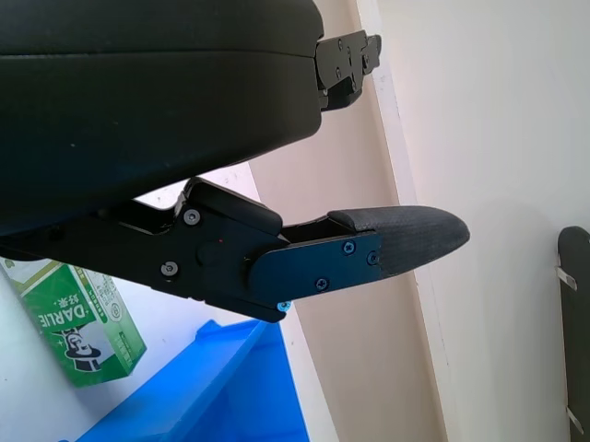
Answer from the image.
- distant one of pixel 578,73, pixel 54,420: pixel 578,73
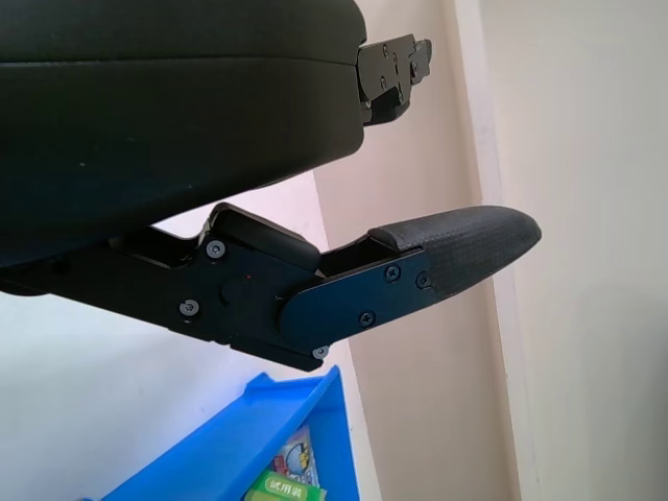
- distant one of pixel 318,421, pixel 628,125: pixel 628,125
